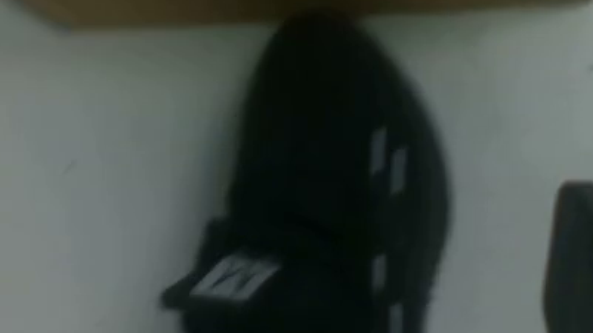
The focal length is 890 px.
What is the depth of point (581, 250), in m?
0.098
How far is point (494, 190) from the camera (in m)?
0.432
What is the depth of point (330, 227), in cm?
37.9
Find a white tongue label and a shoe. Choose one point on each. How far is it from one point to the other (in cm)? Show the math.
White tongue label: at (240, 276), depth ≈ 35.5 cm
Shoe: at (302, 302), depth ≈ 35.3 cm
Difference in the image plane ≈ 2.7 cm
Depth difference = 35.5 - 35.3 = 0.2 cm
Straight-line distance = √(difference in the image plane² + depth difference²) = √(2.7² + 0.2²) = 2.7 cm
